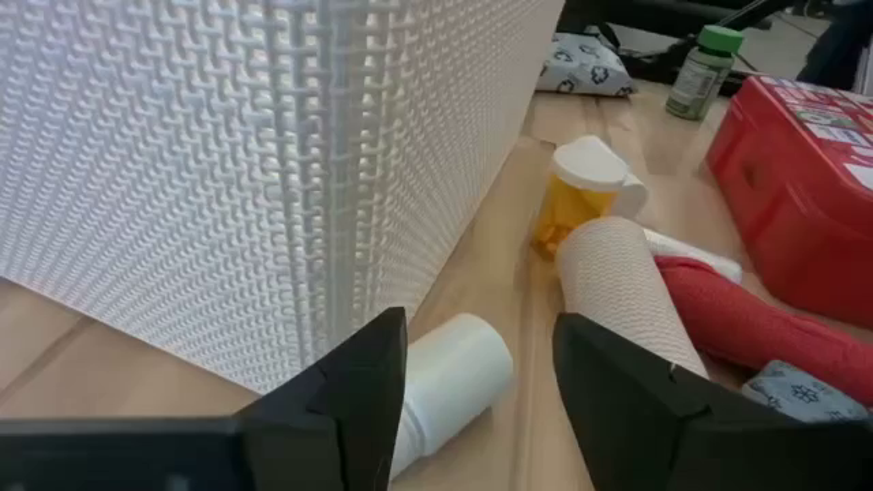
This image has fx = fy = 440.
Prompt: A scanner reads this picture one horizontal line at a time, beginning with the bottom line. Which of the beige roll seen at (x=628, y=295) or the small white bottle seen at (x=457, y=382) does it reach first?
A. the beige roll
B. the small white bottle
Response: B

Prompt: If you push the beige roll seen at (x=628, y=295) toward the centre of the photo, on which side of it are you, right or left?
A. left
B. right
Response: B

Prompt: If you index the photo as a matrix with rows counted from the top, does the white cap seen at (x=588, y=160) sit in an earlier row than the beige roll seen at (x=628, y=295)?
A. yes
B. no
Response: A

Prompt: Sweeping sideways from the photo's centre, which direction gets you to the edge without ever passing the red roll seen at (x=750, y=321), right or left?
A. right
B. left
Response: B

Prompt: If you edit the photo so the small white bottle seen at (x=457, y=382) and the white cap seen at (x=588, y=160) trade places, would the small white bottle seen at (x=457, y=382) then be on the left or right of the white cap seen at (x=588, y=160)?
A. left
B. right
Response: B

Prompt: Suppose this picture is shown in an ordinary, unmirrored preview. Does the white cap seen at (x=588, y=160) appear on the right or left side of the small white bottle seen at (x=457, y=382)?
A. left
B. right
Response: B

